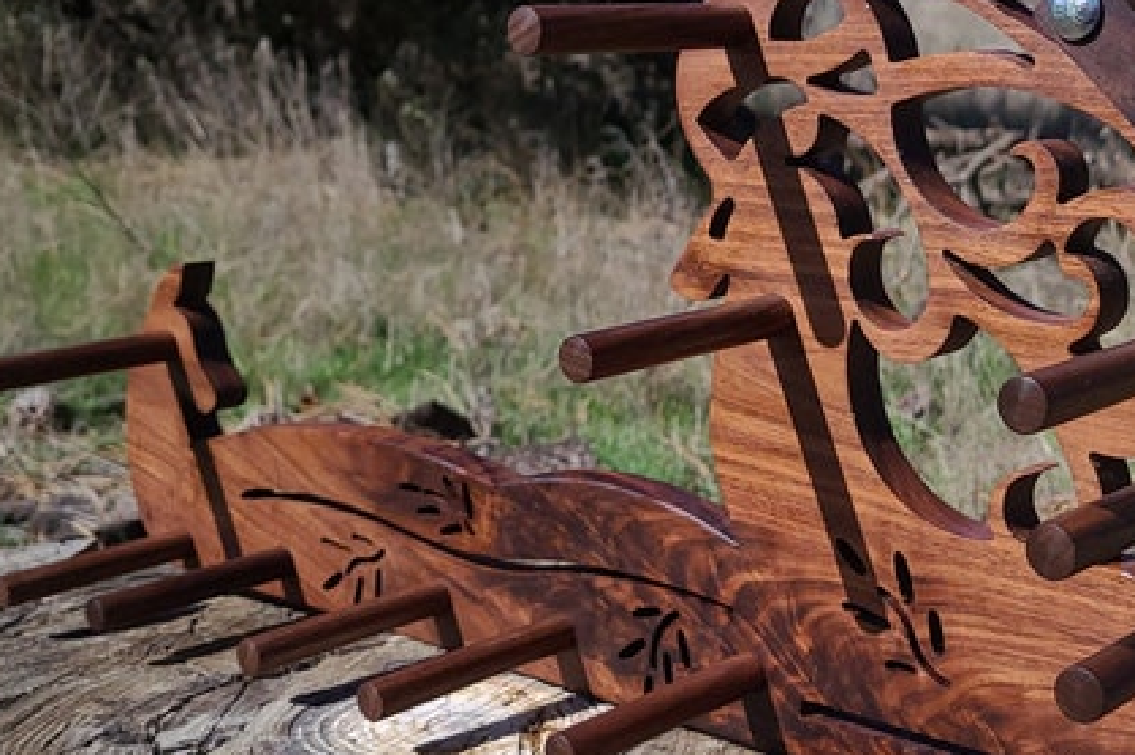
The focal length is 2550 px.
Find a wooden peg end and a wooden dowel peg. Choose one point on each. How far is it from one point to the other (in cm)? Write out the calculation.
Wooden peg end: at (672, 338), depth ≈ 98.7 cm
Wooden dowel peg: at (625, 28), depth ≈ 97.9 cm
Difference in the image plane ≈ 12.0 cm
Depth difference = 98.7 − 97.9 = 0.8 cm
Straight-line distance = √(difference in the image plane² + depth difference²) = √(12.0² + 0.8²) = 12.0 cm
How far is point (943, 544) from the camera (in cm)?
99.8
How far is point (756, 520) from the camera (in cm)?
106.3
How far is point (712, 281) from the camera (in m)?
1.070
